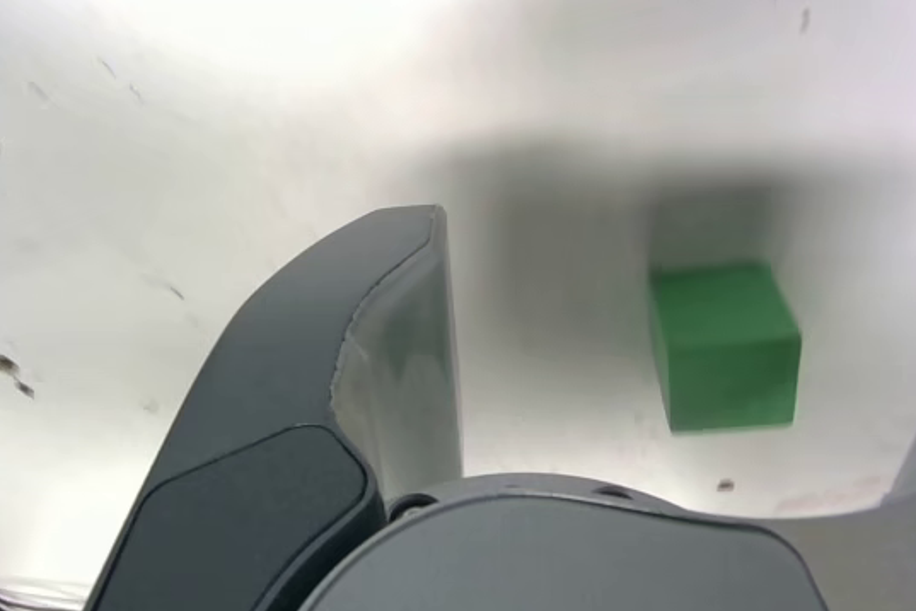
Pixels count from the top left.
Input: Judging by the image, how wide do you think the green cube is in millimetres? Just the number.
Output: 42
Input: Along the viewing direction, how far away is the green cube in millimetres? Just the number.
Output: 204
